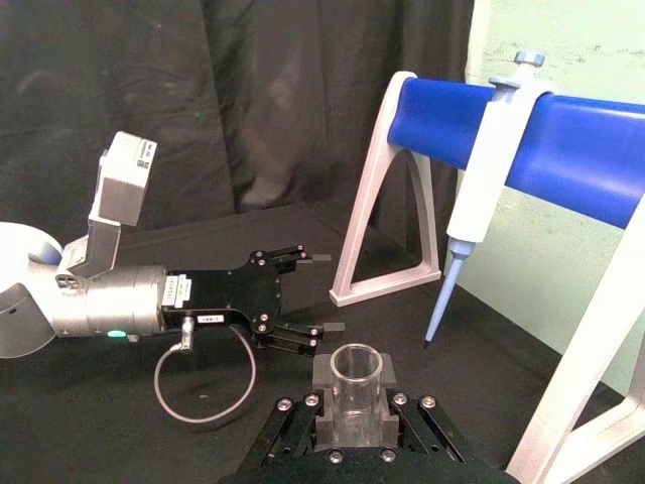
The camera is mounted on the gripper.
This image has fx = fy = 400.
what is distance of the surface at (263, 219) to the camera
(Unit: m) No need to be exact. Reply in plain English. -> The camera sees the surface at (263, 219) at a depth of 0.74 metres.
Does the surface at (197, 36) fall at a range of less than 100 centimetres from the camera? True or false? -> true
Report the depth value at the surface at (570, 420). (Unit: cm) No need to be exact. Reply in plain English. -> In this image, the depth of the surface at (570, 420) is roughly 26 centimetres.
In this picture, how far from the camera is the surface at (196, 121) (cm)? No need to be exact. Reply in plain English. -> The range from the camera to the surface at (196, 121) is 67 centimetres.
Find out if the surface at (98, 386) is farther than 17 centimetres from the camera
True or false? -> true
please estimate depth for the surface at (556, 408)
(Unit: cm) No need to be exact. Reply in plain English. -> The surface at (556, 408) is at a depth of 26 centimetres.
